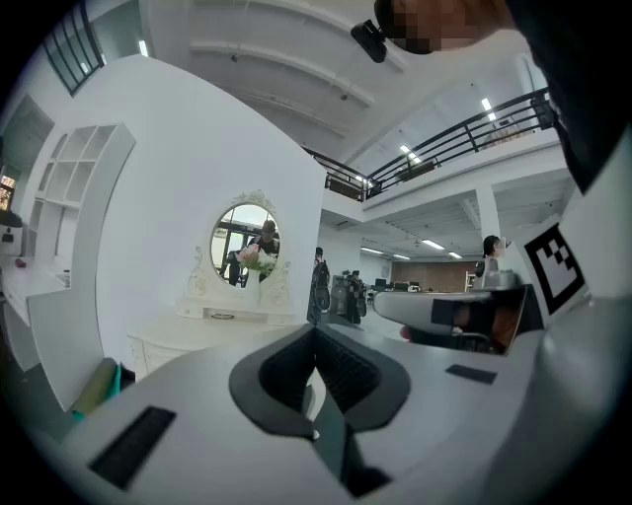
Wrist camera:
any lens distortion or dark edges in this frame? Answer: Yes, it has strong fisheye distortion and the corners are black.
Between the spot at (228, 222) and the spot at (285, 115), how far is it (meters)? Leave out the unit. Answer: 3.93
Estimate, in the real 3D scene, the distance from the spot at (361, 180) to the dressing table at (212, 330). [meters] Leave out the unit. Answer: 3.44
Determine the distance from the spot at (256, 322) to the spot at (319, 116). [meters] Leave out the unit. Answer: 4.23
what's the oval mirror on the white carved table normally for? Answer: It's for looking at your own reflection, e.g. when grooming or doing makeup.
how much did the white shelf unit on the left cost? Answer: Can't tell from the photo.
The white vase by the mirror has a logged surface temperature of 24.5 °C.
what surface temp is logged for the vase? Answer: 24.5 °C
